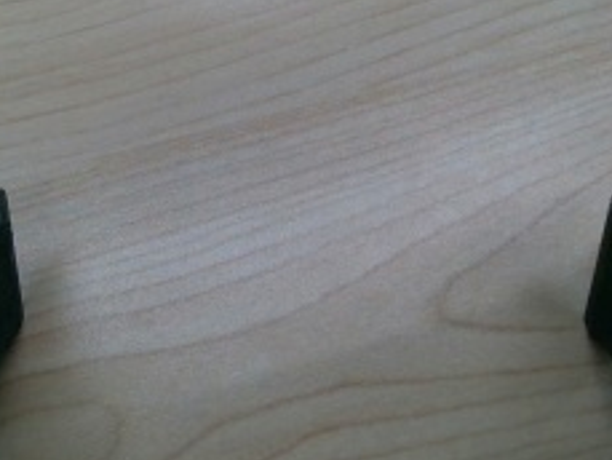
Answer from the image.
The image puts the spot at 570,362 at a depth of 0.098m.
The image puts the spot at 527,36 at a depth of 0.123m.
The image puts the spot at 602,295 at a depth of 0.091m.
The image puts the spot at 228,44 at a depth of 0.116m.
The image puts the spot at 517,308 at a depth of 0.101m.
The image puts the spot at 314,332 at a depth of 0.096m.
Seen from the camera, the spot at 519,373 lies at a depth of 0.097m.
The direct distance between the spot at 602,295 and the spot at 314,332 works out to 0.043m.
